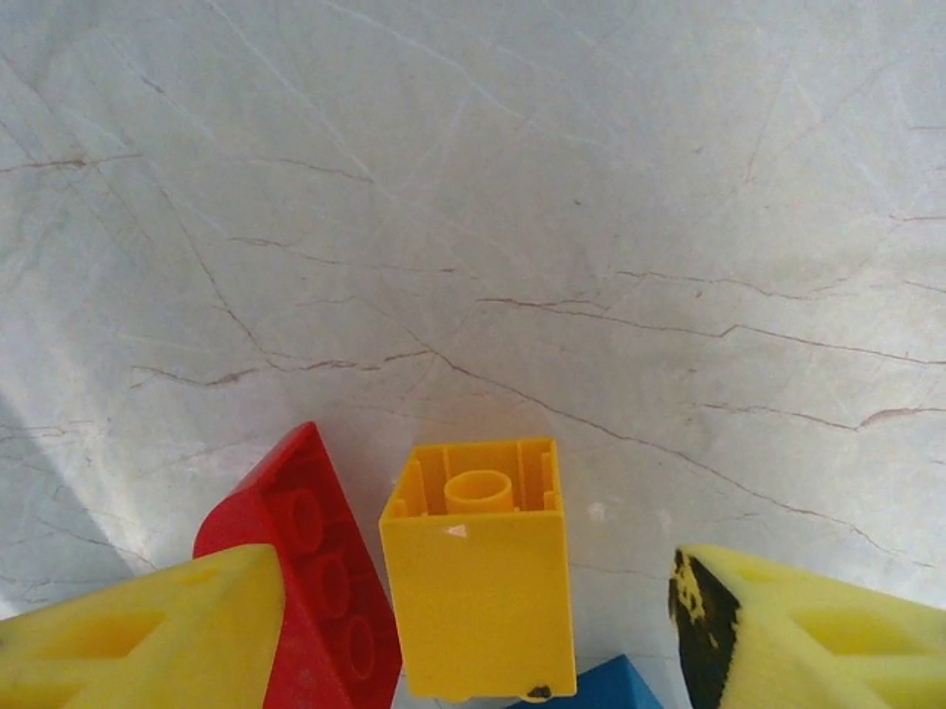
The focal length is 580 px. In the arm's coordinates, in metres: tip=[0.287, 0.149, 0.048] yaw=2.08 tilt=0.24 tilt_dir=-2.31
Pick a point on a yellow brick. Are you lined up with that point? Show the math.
Yellow brick: pixel (481, 591)
Going straight down, the gripper lands at: (477, 554)
Offset right in the image ≈ 0.001 m
Offset up in the image ≈ -0.007 m
Image right, in the arm's axes = (cos(yaw), sin(yaw)) = (cos(2.08), sin(2.08)) = (-0.487, 0.873)
Image up, in the arm's axes = (-sin(yaw), cos(yaw)) = (-0.873, -0.487)
Move = offset right * image right + offset up * image up = 0.001 * (-0.487, 0.873) + (-0.007) * (-0.873, -0.487) = (0.006, 0.004) m
Target = tip + move = (0.287, 0.149) + (0.006, 0.004) = (0.293, 0.153) m
Distance to move = sqrt(0.006^2 + 0.004^2) = 0.007 m
Lined up (within 0.02 m)? 0.007 < 0.02, so yes
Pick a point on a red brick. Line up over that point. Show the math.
Red brick: pixel (318, 569)
Going straight down, the gripper lands at: (477, 554)
Offset right in the image ≈ -0.033 m
Offset up in the image ≈ -0.012 m
Image right, in the arm's axes = (cos(yaw), sin(yaw)) = (cos(2.08), sin(2.08)) = (-0.487, 0.873)
Image up, in the arm's axes = (-sin(yaw), cos(yaw)) = (-0.873, -0.487)
Move = offset right * image right + offset up * image up = -0.033 * (-0.487, 0.873) + (-0.012) * (-0.873, -0.487) = (0.027, -0.023) m
Target = tip + move = (0.287, 0.149) + (0.027, -0.023) = (0.314, 0.126) m
Distance to move = sqrt(0.027^2 + (-0.023)^2) = 0.035 m
Lined up before moving (within 0.02 m)? 0.035 >= 0.02, so no
